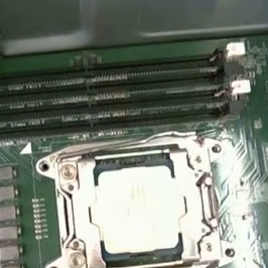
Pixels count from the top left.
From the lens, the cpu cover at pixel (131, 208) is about 20.6 cm away.
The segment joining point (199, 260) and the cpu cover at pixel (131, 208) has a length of 4.5 cm.
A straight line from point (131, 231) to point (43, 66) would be 10.2 cm long.
